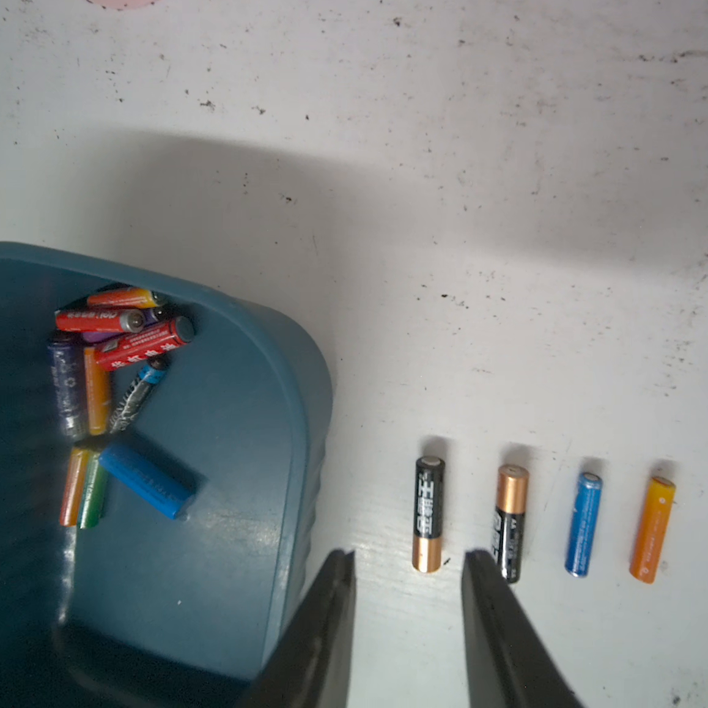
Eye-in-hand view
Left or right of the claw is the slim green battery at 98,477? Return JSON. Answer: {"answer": "left"}
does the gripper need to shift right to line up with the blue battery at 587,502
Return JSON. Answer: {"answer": true}
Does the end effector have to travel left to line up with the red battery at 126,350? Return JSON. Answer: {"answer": true}
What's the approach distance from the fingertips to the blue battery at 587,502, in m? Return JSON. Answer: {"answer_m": 0.071}
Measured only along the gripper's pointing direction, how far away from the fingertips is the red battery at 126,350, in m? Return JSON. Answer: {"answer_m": 0.114}
